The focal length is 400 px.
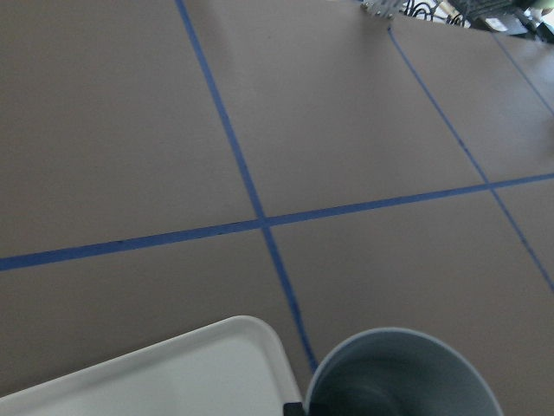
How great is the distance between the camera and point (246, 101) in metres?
0.48

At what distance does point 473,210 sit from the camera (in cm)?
56.4

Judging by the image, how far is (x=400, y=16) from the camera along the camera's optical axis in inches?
31.53

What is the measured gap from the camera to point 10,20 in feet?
1.31

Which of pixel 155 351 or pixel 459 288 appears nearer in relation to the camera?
pixel 155 351

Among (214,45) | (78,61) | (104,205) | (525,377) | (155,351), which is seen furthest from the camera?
(214,45)

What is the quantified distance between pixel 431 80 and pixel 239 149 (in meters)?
0.45

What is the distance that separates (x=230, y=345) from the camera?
0.32m

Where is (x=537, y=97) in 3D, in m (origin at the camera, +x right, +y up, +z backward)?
(0.578, 0.250, -0.889)

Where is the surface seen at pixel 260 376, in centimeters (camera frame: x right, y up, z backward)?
(-1.3, -13.2, -31.9)

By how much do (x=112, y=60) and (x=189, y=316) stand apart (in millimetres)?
287

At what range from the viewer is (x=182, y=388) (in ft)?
0.96

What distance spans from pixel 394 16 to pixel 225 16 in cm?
38.0

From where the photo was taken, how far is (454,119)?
0.68 m

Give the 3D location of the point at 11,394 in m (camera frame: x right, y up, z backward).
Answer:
(-0.162, -0.112, -0.244)

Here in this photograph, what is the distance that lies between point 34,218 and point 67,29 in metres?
0.23

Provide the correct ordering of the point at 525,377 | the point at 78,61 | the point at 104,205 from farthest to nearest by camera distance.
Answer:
the point at 525,377 → the point at 78,61 → the point at 104,205

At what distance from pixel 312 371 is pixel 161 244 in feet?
0.55

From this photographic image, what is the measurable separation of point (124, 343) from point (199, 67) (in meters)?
0.33

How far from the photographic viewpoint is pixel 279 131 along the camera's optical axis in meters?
0.48

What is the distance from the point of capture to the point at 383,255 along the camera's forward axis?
0.45 metres

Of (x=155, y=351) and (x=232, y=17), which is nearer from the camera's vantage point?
(x=155, y=351)
